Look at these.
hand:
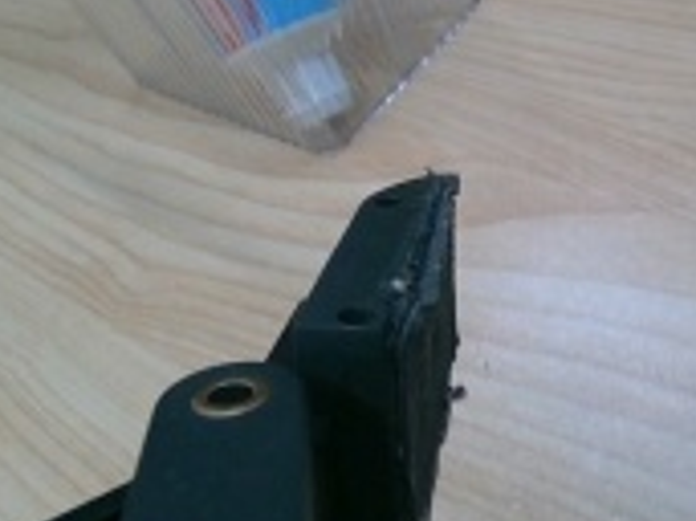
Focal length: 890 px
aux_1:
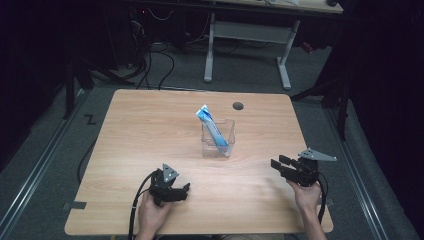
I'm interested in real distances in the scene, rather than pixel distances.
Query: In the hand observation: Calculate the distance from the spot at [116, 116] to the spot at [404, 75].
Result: Around 4.1 in.
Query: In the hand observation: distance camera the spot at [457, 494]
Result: Around 7.3 in.
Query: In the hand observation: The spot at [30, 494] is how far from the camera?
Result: Around 9.0 in.
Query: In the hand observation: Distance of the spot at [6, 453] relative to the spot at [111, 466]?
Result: Around 1.2 in.
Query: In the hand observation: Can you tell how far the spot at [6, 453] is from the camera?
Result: Around 9.4 in.
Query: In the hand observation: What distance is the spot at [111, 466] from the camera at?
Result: Around 8.8 in.
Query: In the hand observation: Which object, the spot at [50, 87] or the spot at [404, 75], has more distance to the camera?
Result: The spot at [50, 87].
